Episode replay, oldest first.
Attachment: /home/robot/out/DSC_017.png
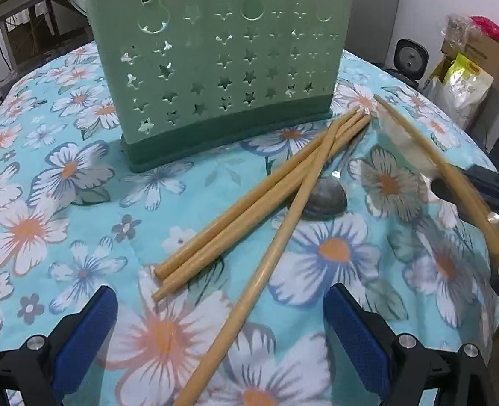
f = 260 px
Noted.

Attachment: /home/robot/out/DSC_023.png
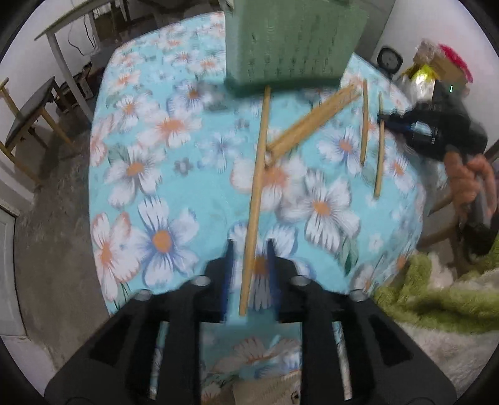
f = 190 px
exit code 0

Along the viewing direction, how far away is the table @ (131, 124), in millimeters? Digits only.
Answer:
172
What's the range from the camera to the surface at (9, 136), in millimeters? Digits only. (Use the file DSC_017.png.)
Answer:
183
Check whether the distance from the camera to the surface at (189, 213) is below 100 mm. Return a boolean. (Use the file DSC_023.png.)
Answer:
False
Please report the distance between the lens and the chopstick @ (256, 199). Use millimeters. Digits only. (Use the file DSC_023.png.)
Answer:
154
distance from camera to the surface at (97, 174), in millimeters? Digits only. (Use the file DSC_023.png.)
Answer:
153
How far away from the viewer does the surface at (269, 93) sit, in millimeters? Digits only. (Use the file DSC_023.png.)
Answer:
208
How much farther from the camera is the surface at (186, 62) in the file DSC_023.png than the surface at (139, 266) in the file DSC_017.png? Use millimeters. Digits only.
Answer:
118
